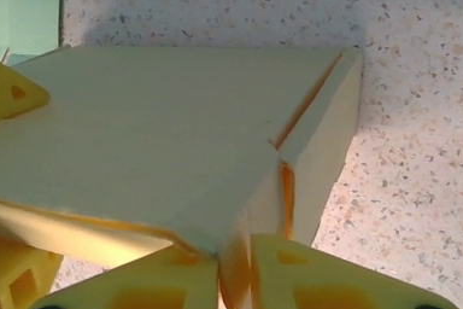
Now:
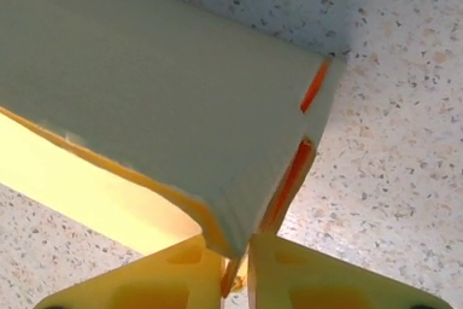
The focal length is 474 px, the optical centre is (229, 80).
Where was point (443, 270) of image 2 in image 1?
[461, 258]
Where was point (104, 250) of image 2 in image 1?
hidden
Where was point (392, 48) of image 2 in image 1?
[413, 41]
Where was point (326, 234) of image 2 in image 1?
[347, 221]
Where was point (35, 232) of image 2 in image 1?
hidden
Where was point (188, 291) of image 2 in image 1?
on the gripper
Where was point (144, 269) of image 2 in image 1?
on the gripper
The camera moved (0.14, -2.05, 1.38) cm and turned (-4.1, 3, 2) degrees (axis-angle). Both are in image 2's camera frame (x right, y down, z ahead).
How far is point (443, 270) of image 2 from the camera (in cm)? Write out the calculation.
Match in image 1: (461, 258)
Lens distortion: small
Corrected for the turn = (461, 258) rotated by (4.1, -3, -2) degrees = (431, 209)
Disparity in y = 209 - 270 = -61 px
Pixels from centre = 209 - 80 = 129 px
Depth = (focal length · move down - pixels from centre · move ahead) / disparity = (474 · (-2.05) - 129 · 1.38) / (-61) = (-971.7 - 178.02) / (-61) = -1149.72 / (-61) = 18.8 cm
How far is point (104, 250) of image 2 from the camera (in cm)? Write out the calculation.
Match in image 1: hidden, so can't triangulate
Depth ≈ 24.5 cm
